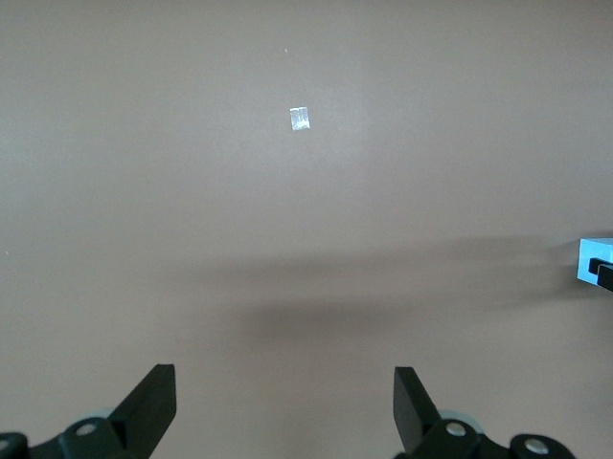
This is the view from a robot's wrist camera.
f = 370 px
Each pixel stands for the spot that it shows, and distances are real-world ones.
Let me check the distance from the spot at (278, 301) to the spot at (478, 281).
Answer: roughly 30.3 cm
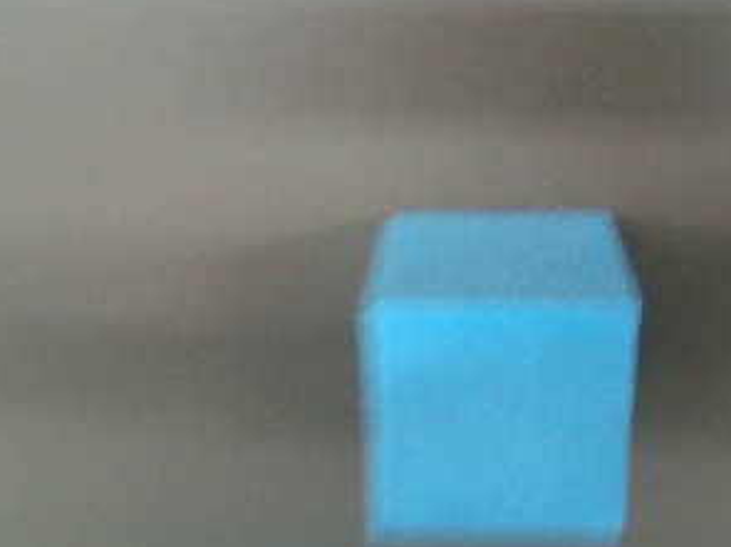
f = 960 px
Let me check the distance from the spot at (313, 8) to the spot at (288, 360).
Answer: roughly 10.3 cm
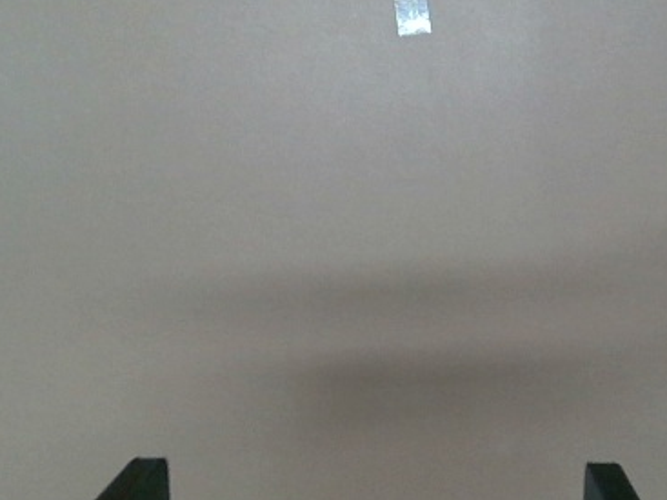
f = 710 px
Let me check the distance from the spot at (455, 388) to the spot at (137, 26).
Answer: roughly 37.2 cm
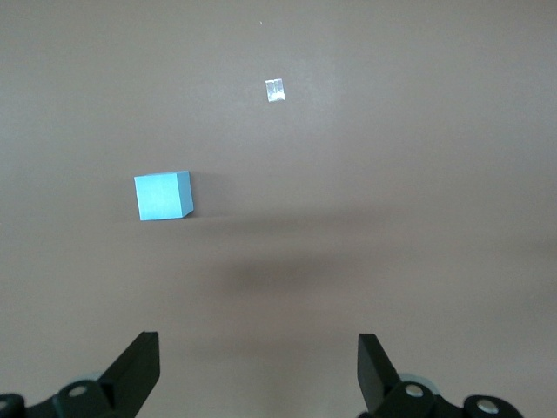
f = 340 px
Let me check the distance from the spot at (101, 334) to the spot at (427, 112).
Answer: roughly 63.7 cm
